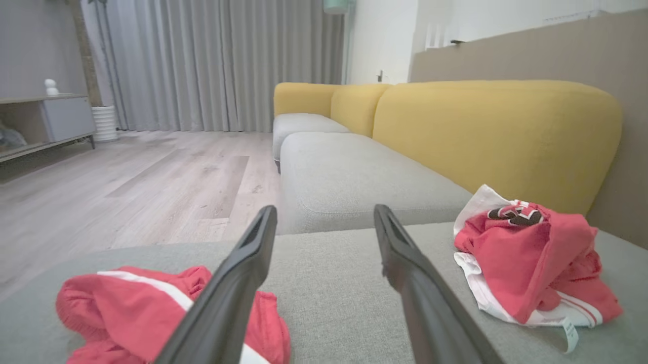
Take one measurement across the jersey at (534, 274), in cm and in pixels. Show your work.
Real span ≈ 13.2 cm
Opposite edges: (511, 322), (565, 214)
Span in the image = √((565 − 511)² + (322 − 214)²) = 121 px
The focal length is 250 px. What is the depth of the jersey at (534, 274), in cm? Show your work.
Distance from the camera = focal length × real span ÷ span in the image = 250 × 13.2 ÷ 121 = 27.3 cm
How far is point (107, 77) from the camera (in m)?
2.841
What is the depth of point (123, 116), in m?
3.067
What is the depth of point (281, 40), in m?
3.154
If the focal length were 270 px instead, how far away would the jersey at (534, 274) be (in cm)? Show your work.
Distance from the camera = focal length × real span ÷ span in the image = 270 × 13.2 ÷ 121 = 29.5 cm
